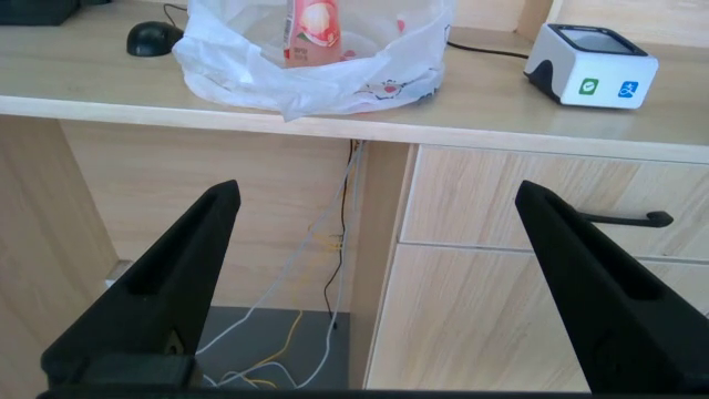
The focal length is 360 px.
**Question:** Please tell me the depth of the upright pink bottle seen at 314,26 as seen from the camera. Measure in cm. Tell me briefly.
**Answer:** Around 38.8 centimeters.

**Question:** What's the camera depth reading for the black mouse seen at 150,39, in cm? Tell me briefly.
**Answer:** Around 44.1 centimeters.

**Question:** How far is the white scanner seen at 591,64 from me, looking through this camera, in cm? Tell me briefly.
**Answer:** 38.9 centimeters.

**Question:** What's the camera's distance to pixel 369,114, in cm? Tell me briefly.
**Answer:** Pixel 369,114 sits about 35.5 centimeters away.

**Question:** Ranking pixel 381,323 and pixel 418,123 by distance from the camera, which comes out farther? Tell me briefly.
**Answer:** Pixel 381,323 sits farther back.

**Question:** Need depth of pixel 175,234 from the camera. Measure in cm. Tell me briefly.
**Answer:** Depth: 9.7 centimeters.

